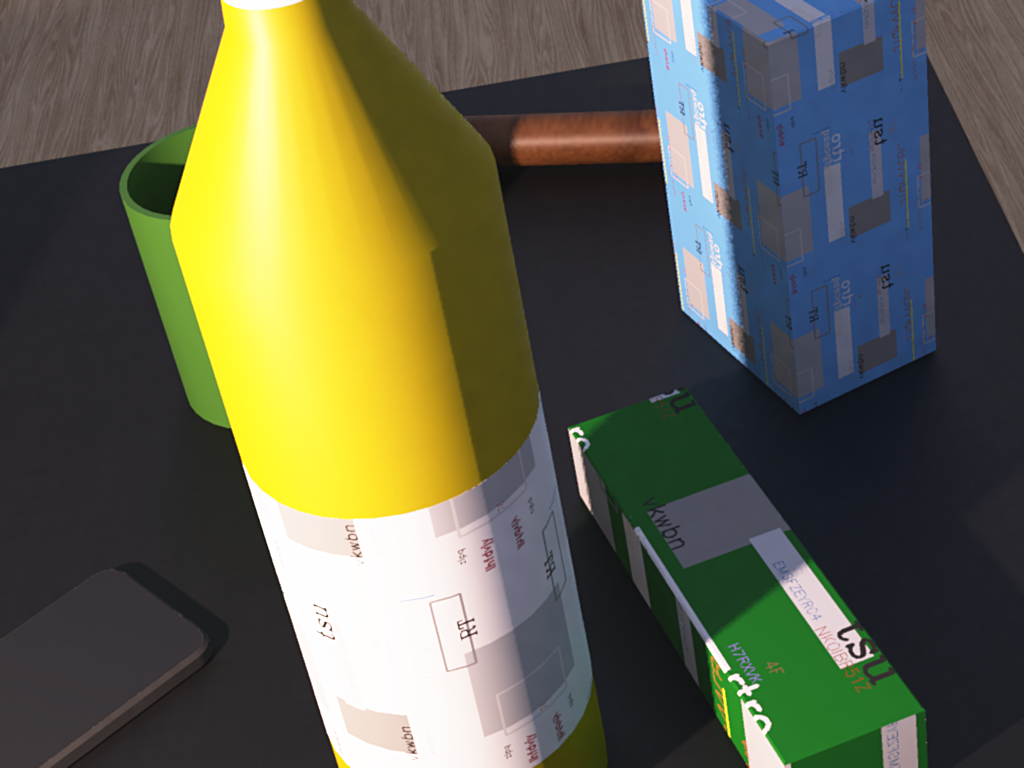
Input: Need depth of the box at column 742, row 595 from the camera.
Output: 26.1 inches
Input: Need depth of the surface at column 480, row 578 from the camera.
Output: 22.1 inches
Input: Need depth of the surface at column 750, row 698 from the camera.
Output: 24.7 inches
